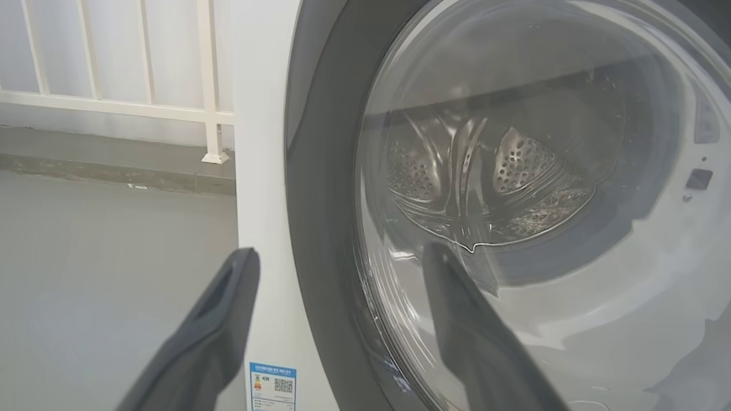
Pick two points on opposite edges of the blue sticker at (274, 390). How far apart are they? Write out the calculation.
Real size ≈ 6.2 cm
Opposite edges: (251, 390), (296, 391)
Apparent size = √((296 − 251)² + (391 − 390)²) = 45 px
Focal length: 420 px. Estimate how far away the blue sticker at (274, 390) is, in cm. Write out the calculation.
Depth = focal length × real size / apparent size = 420 × 6.2 / 45 = 57.9 cm
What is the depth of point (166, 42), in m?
1.135
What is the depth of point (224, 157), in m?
1.263
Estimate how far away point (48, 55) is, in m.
1.189
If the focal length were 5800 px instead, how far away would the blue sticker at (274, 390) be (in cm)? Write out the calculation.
Depth = focal length × real size / apparent size = 5800 × 6.2 / 45 = 799.1 cm
